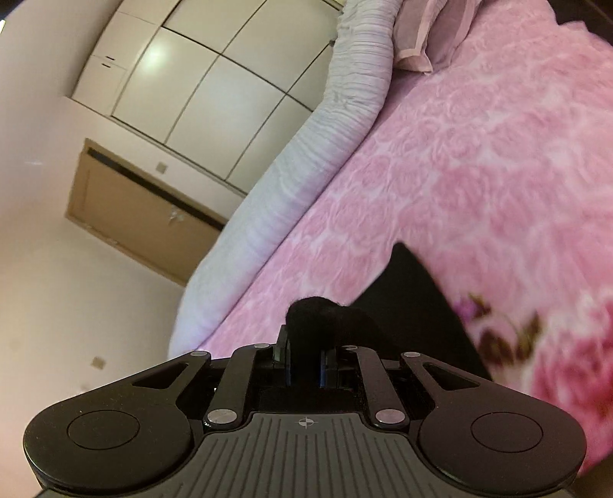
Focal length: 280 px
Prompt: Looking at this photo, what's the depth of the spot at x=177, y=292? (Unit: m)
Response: 2.660 metres

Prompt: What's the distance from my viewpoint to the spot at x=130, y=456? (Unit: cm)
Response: 3.8 centimetres

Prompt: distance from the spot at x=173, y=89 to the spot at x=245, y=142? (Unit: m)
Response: 0.762 metres

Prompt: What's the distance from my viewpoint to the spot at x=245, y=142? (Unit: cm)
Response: 211.6 centimetres

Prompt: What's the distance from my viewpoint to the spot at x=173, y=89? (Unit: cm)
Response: 177.1 centimetres

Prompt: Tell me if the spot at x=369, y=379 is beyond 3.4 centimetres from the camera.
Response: Yes

